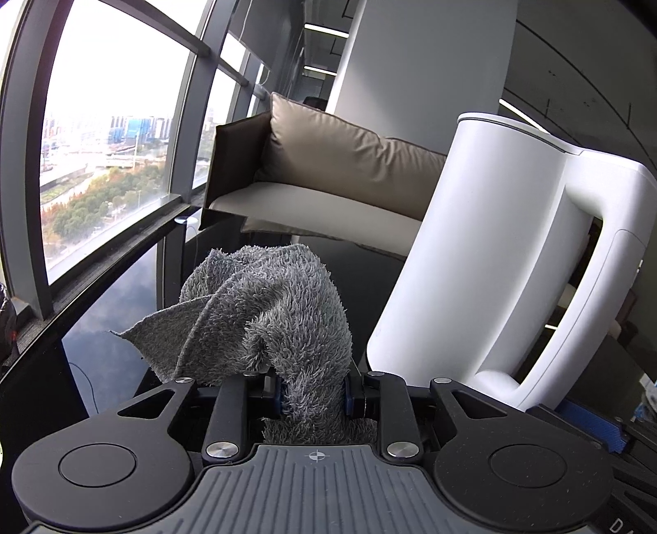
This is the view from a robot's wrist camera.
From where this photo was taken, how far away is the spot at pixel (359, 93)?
Approx. 142 centimeters.

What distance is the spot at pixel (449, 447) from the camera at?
Approx. 6 centimeters.

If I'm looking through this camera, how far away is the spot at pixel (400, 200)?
Approx. 128 centimeters.

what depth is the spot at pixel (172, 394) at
Approx. 9 centimeters.

